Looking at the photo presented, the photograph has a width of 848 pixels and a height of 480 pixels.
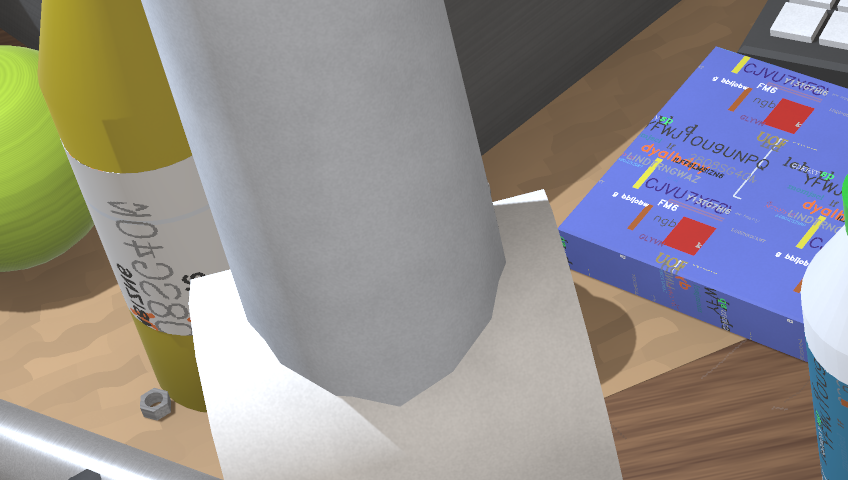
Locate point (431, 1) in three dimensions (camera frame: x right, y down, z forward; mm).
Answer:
(2, -54, 553)

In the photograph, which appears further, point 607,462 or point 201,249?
point 201,249

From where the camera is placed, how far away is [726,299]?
808 millimetres

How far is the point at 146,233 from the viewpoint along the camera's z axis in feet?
2.55

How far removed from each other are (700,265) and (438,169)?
0.870 feet

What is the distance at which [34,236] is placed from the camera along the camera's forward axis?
2.850ft

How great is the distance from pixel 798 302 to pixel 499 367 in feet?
0.74

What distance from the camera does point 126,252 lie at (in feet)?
2.59

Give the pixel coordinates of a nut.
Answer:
[152, 399]

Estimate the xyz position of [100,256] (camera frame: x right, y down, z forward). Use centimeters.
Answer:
(-11.9, 0.6, 90.6)

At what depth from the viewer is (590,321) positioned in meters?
0.84

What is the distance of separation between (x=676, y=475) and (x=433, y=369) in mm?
209

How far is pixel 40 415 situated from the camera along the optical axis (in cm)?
82.3

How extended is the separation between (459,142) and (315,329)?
0.186 feet

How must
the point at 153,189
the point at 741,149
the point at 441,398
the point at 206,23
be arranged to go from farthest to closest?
the point at 741,149, the point at 153,189, the point at 441,398, the point at 206,23

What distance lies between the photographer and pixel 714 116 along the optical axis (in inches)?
34.09

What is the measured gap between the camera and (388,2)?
538 mm

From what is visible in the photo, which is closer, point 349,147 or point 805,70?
point 349,147
